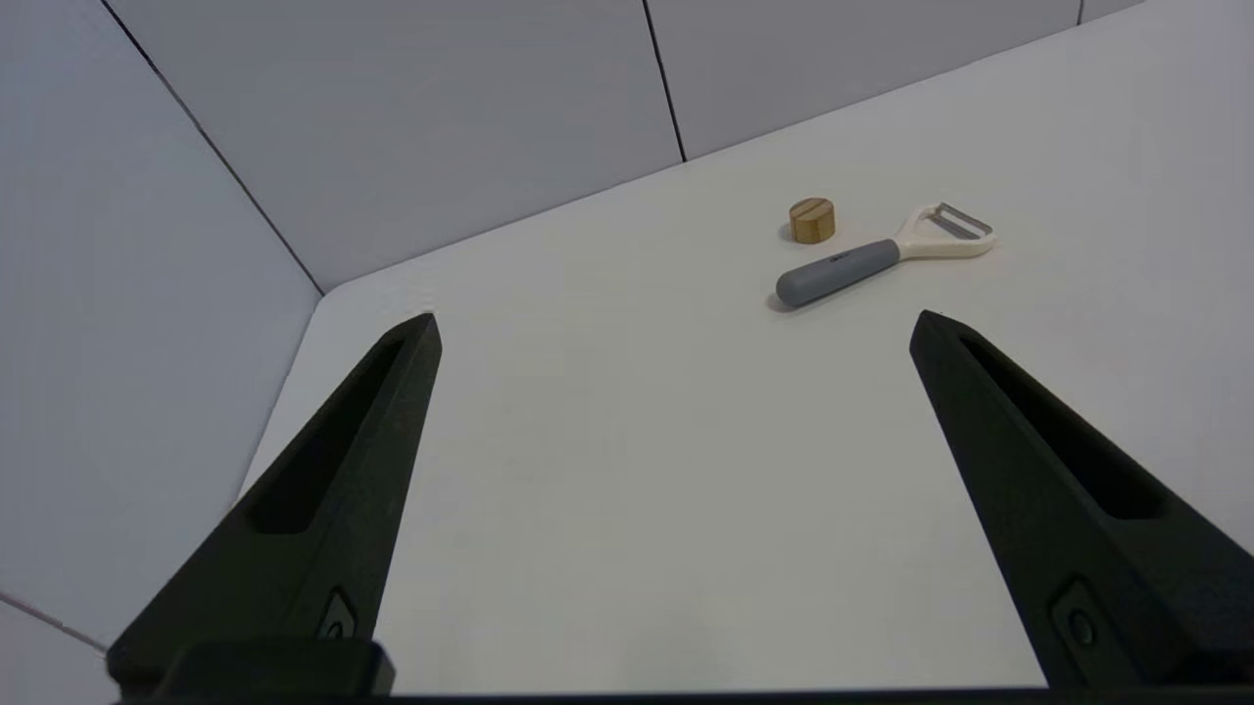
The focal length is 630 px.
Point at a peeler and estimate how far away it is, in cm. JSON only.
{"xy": [807, 282], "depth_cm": 41.4}
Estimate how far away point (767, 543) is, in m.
0.309
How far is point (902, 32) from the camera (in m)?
0.597
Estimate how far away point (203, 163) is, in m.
0.527
